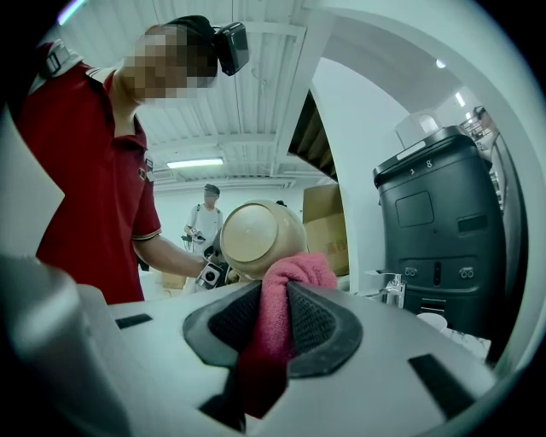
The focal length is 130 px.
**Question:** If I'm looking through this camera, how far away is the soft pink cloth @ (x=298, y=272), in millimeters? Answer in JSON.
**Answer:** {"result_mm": 106}

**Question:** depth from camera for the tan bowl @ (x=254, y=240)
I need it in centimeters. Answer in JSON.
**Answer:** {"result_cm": 12.9}

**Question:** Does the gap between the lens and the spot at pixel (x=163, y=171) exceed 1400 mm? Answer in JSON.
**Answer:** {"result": true}

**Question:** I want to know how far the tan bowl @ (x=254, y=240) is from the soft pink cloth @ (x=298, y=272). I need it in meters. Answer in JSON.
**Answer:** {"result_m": 0.053}

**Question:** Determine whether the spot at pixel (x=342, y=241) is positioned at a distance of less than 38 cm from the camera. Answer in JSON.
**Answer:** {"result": false}

